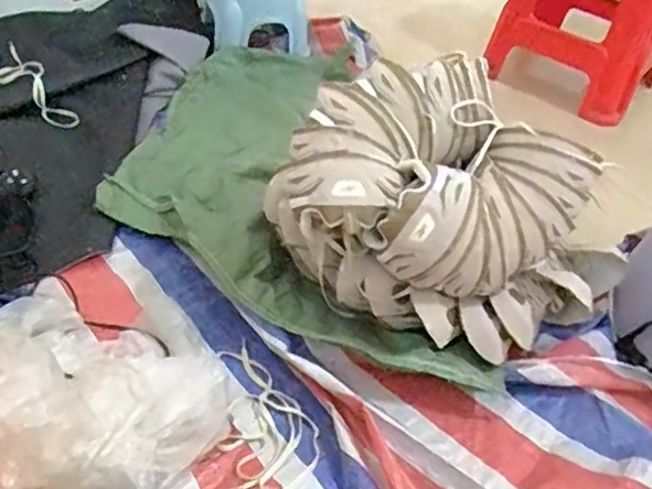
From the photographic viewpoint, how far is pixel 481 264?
79.9cm

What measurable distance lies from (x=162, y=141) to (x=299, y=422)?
0.646 m

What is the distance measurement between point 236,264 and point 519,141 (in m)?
0.432

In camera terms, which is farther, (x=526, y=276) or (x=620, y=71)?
(x=620, y=71)

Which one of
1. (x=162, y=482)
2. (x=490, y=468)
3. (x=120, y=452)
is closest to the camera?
(x=120, y=452)

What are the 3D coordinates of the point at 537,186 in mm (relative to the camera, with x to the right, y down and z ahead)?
(278, -76, 823)

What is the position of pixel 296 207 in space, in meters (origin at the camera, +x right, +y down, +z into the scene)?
(-0.037, -0.046, 0.778)

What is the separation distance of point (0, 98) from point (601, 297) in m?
1.165

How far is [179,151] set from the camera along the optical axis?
123.3cm

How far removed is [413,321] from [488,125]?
299mm

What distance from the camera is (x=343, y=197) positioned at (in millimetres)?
757

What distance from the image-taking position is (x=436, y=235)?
74.2 cm

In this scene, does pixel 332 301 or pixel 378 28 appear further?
pixel 378 28

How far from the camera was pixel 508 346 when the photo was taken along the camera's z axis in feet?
2.896

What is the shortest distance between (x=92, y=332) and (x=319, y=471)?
384 millimetres

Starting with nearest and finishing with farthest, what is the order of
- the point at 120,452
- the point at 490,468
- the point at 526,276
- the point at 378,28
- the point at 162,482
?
the point at 120,452, the point at 162,482, the point at 490,468, the point at 526,276, the point at 378,28

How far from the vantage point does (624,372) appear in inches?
35.75

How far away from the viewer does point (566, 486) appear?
791 mm

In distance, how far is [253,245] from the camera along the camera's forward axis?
3.084ft

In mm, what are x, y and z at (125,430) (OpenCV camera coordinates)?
(-213, 198, 666)

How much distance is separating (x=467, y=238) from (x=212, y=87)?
782 mm

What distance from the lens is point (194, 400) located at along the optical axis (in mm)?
737

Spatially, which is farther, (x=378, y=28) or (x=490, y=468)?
(x=378, y=28)
